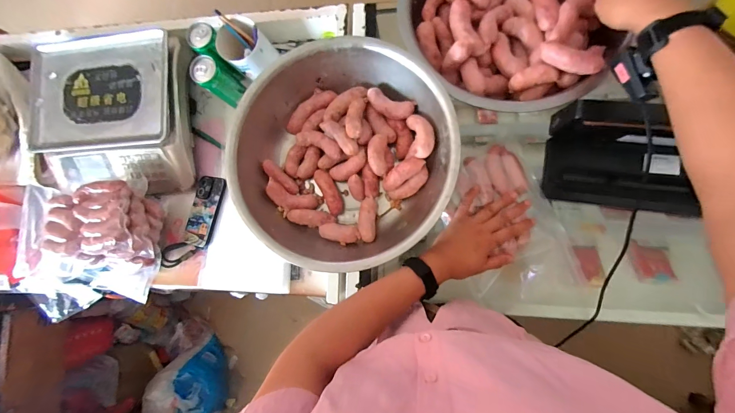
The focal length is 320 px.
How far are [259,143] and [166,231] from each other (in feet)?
1.11

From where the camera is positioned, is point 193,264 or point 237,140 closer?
point 237,140

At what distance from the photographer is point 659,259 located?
0.62 meters

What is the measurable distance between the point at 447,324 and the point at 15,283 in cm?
101.3

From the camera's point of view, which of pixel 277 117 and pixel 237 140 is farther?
pixel 277 117

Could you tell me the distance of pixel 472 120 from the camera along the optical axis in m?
0.94

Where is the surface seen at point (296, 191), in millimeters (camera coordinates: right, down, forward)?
(-135, -28, 610)

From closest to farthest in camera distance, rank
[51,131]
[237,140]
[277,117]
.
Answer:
[237,140], [277,117], [51,131]

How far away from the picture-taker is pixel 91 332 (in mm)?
1177

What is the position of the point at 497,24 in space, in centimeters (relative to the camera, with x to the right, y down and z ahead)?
(21.4, -29.9, 53.1)

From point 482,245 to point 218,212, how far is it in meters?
0.55

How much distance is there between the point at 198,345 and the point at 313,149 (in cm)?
122.1

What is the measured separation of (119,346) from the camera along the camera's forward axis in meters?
1.29

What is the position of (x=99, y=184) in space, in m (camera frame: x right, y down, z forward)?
(-0.533, -0.043, 0.642)

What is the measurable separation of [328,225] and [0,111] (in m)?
0.83

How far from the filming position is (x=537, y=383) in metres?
0.25

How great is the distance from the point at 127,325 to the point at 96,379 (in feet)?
0.66

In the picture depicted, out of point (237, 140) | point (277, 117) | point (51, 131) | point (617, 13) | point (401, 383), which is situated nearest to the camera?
point (401, 383)

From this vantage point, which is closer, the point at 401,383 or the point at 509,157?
the point at 401,383

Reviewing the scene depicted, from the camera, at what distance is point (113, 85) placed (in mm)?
690

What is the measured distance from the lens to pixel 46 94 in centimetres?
71.1

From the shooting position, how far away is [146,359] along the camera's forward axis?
1397 millimetres

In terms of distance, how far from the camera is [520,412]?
0.22m
